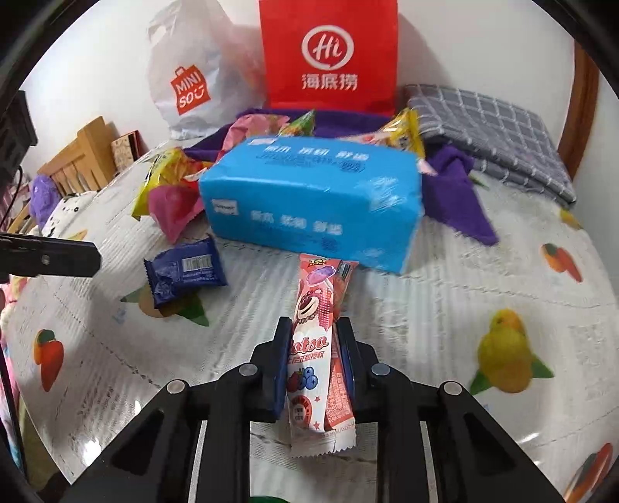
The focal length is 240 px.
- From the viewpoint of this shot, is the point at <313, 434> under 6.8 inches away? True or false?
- true
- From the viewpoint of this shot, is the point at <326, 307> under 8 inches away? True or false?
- true
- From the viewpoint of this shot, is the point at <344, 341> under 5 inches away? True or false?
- true
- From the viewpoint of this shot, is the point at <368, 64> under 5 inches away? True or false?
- false
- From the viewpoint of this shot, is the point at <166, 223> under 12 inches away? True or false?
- true
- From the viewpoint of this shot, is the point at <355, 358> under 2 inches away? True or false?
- false
